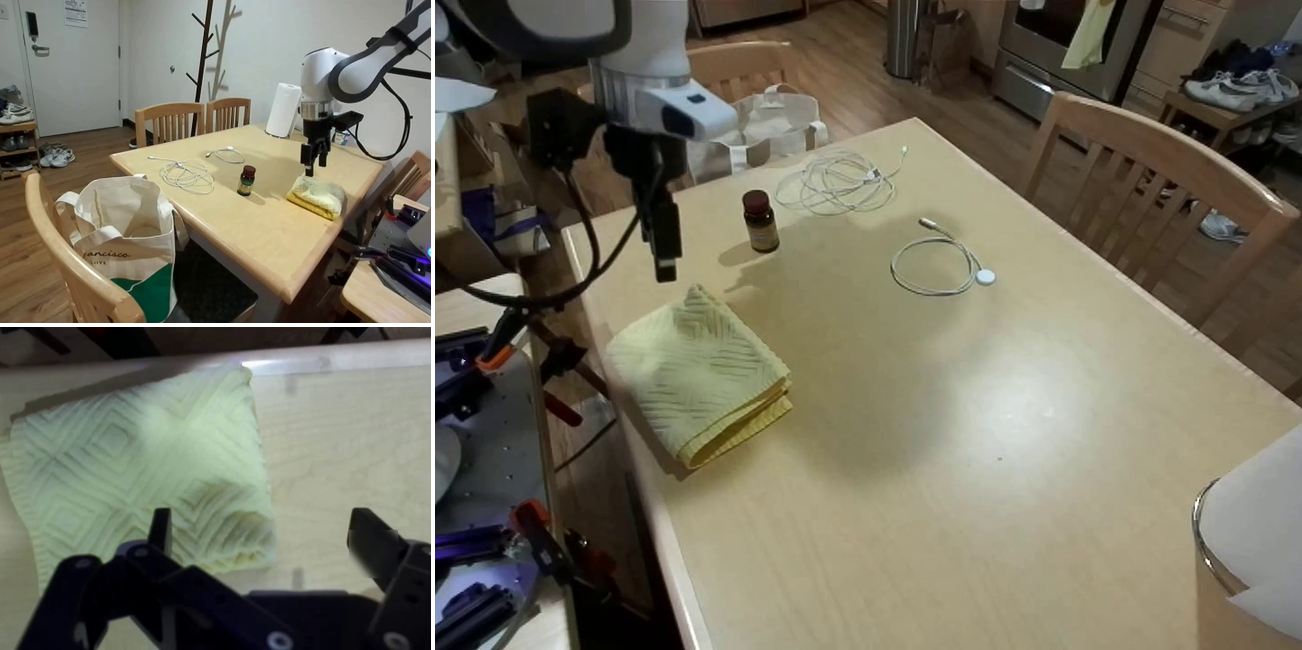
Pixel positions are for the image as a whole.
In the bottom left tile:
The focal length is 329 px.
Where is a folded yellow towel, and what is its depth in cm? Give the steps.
Location: (140, 461)
Edges: (13, 503), (264, 462)
Size in the image = √((264 - 13)² + (503 - 462)²) = 254 px
True size ≈ 21.2 cm
Depth = focal length × true size / size in the image = 329 × 21.2 / 254 = 27.5 cm
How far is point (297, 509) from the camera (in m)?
0.289
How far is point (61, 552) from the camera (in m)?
0.275
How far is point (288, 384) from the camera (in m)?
0.282
